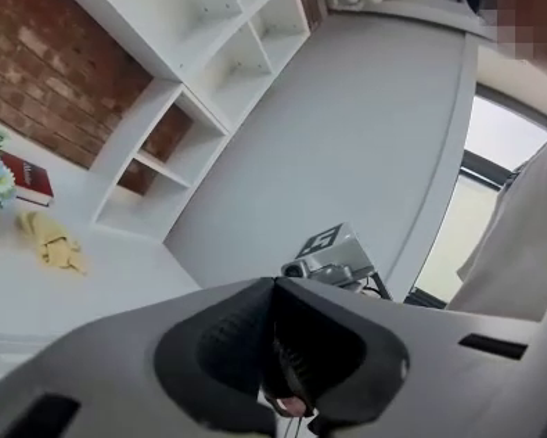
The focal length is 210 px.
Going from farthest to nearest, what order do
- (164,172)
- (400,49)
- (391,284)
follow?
(400,49) → (391,284) → (164,172)

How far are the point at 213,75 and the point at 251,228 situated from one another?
2.454ft

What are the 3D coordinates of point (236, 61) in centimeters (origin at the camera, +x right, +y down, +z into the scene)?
(-17.9, -72.8, 79.2)

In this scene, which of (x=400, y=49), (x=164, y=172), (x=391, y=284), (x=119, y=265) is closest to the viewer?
(x=119, y=265)

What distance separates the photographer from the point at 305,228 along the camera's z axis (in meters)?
0.932

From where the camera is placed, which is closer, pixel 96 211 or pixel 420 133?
pixel 96 211

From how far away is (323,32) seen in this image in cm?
115.3

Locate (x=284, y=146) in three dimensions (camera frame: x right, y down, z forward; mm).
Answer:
(59, -377, 1038)

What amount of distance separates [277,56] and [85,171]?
0.949 metres

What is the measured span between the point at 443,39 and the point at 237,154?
1.599m

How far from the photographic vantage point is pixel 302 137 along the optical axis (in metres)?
1.015

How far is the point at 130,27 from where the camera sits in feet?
1.011

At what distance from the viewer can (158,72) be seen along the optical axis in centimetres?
52.9

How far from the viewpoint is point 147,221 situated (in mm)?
809

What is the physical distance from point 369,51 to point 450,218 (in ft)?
3.732

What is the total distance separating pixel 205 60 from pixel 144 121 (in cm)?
27.0

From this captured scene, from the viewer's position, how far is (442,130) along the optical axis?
0.788 metres

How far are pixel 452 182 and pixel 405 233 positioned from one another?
324 millimetres

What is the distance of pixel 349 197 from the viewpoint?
35.15 inches

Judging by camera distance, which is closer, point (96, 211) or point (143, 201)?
point (96, 211)

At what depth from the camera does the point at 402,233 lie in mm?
797

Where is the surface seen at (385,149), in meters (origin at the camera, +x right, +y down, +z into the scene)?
(0.531, -0.312, 0.871)

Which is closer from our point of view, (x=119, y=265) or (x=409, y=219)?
(x=119, y=265)
